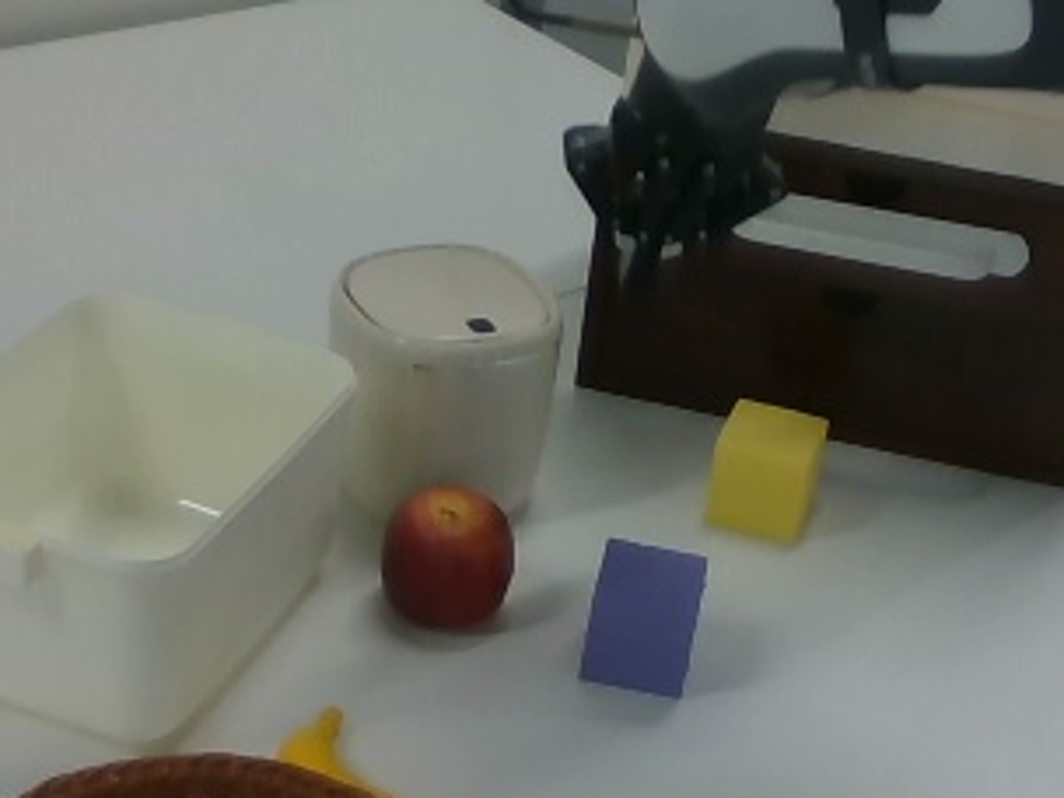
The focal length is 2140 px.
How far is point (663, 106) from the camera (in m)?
1.095
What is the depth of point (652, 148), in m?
1.136
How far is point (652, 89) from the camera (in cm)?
109.7
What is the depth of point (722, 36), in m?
0.894
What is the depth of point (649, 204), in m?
1.159
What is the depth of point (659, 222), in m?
1.195
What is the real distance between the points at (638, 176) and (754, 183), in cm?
6.5
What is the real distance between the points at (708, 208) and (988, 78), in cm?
38.9
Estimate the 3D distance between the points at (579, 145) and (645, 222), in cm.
6.4
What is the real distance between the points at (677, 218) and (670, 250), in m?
0.029
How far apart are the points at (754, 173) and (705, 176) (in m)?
0.035
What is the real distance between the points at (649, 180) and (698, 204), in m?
0.033
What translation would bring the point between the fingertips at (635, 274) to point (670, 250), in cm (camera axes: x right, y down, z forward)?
1.8, -1.1, -2.4
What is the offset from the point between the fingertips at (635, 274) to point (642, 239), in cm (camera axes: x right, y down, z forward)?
0.1, -1.5, -3.8
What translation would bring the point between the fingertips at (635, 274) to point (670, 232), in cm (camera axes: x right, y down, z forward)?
1.6, -1.9, -4.1
